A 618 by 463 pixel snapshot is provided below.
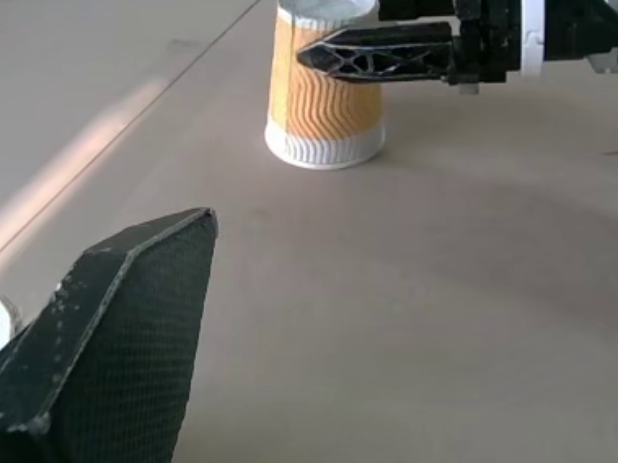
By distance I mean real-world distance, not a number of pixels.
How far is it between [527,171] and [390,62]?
11.6cm

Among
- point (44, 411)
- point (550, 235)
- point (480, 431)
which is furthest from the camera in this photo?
point (550, 235)

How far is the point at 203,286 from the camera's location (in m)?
0.101

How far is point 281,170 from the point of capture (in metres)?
0.370

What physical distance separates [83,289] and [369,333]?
0.220m

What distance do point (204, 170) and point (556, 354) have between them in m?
0.213

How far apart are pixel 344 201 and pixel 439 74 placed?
0.287 ft

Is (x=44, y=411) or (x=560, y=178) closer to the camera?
(x=44, y=411)

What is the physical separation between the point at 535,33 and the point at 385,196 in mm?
120

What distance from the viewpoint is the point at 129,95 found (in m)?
0.430

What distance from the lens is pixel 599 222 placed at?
331 mm

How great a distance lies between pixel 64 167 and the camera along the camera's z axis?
375mm

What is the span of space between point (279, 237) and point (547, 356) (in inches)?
5.56

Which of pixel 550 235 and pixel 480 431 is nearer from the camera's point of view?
pixel 480 431

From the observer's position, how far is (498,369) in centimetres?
26.7

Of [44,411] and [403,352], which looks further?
[403,352]

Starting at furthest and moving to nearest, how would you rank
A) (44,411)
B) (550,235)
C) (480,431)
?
(550,235), (480,431), (44,411)

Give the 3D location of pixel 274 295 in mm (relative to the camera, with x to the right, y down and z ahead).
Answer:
(-15, 29, 301)

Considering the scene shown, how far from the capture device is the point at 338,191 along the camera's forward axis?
35.5 cm

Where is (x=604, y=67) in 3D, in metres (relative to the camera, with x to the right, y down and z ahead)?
(0.143, -0.079, 0.292)

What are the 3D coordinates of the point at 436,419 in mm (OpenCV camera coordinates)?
(50, 73, 249)

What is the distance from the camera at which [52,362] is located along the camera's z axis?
0.213ft

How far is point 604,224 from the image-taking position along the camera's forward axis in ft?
1.085
